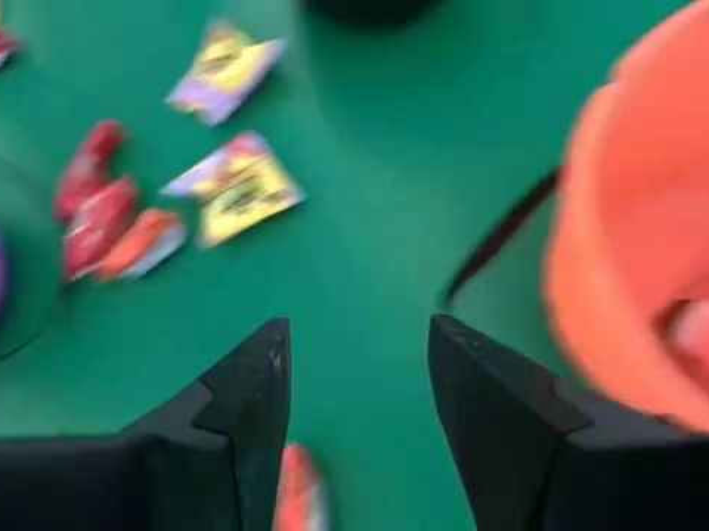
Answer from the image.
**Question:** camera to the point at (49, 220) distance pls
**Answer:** 36.9 cm

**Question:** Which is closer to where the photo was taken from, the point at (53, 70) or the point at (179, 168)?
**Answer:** the point at (179, 168)

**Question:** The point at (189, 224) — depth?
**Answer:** 34.4 cm

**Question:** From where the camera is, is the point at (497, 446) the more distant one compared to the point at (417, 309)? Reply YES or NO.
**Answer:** NO

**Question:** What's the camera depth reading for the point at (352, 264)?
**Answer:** 31.4 cm

